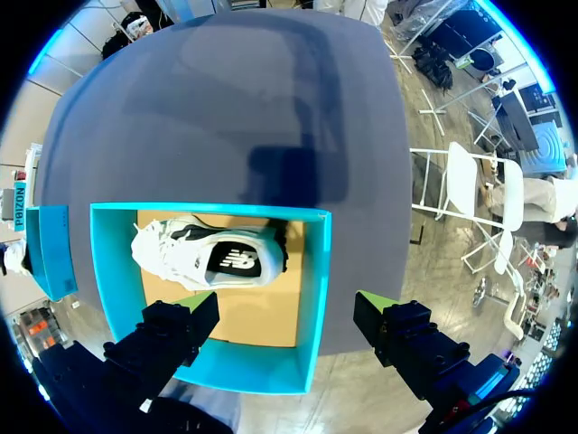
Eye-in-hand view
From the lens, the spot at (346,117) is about 33.7 centimetres away.
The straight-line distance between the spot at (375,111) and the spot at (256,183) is 30.4 centimetres.
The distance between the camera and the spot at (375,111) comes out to 34.0 centimetres.
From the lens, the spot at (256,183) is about 33.6 centimetres away.
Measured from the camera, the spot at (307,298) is 27.6 centimetres away.
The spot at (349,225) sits 35.0 centimetres from the camera.
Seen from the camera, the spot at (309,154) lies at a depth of 33.8 centimetres.
